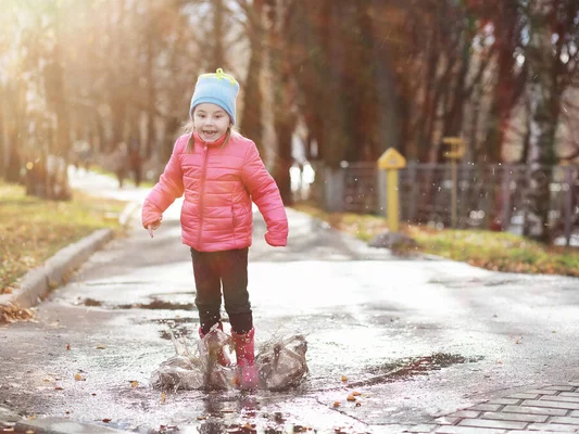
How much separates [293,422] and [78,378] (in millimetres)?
1582

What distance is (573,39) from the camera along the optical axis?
18.7 m

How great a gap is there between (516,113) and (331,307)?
58.2ft

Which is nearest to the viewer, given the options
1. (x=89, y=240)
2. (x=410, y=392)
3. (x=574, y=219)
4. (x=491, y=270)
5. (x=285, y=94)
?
(x=410, y=392)

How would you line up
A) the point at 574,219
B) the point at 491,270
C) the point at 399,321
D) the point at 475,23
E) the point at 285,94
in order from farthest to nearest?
the point at 285,94
the point at 475,23
the point at 574,219
the point at 491,270
the point at 399,321

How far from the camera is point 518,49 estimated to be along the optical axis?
836 inches

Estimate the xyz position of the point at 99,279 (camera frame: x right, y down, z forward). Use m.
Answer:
(-1.98, 0.65, 11.88)

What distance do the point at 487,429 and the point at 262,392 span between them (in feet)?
4.59

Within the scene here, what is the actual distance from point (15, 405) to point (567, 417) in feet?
8.63

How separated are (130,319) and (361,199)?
1919 centimetres

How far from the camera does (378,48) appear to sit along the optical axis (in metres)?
25.2

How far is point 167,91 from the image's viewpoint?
40.2m

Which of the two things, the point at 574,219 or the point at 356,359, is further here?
the point at 574,219

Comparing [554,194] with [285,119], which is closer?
[554,194]

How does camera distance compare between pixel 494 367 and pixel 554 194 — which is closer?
pixel 494 367

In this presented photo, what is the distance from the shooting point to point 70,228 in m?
17.8

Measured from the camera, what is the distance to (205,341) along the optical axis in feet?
20.3

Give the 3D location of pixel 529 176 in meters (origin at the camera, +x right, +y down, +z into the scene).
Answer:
(4.25, -0.72, 20.18)

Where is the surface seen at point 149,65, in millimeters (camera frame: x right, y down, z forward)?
(-4565, -4937, 37163)

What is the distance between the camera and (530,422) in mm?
5100

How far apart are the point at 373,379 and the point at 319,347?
1.12 meters

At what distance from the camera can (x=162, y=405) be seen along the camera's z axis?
5.61 meters

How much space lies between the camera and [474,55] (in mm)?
27056
